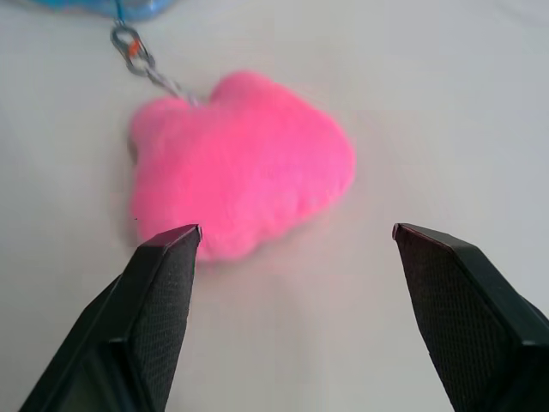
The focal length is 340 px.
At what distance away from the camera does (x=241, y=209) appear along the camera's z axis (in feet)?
0.451

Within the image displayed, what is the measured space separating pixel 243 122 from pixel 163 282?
0.099 metres

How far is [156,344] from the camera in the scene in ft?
0.217

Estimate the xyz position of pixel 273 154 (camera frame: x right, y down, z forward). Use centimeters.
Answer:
(0.1, -2.3, 14.8)

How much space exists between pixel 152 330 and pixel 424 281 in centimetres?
6.5

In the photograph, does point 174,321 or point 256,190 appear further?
point 256,190

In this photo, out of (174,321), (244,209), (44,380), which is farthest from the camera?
(244,209)

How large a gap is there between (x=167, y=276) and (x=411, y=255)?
0.065 meters

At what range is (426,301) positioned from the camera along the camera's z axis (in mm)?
84

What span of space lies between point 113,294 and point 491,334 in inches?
2.76

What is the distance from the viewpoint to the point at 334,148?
16.1 cm

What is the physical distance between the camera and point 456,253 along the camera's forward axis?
0.238ft

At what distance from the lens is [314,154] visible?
0.509 ft

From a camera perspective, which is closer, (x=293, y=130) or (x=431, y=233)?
(x=431, y=233)

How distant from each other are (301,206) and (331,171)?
23 millimetres

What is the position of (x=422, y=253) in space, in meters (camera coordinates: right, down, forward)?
(0.039, 0.012, 0.087)

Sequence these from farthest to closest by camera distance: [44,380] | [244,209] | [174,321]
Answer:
[244,209]
[174,321]
[44,380]

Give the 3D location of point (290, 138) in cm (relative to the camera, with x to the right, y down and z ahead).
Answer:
(0.9, -3.1, 15.4)

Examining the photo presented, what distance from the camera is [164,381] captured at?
2.79 inches

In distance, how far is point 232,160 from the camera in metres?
0.143

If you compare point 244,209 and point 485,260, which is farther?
point 244,209

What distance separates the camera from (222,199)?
0.136 meters
